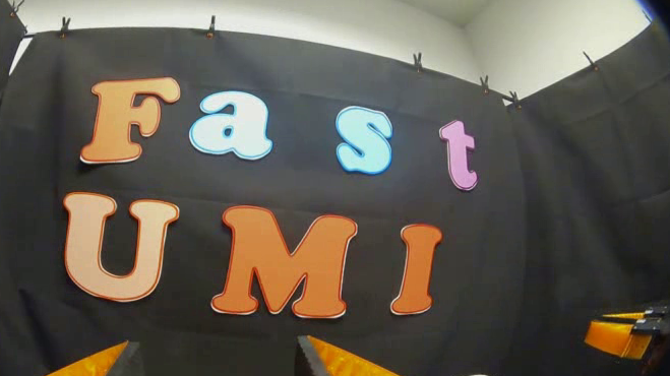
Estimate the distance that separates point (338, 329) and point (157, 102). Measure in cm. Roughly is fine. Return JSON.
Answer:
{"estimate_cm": 84}
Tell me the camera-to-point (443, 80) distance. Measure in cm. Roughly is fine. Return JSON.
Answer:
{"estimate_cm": 112}
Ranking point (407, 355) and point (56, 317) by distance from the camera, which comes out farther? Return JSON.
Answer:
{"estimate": "point (407, 355)"}
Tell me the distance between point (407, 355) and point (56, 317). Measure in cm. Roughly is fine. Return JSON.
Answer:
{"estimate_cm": 100}
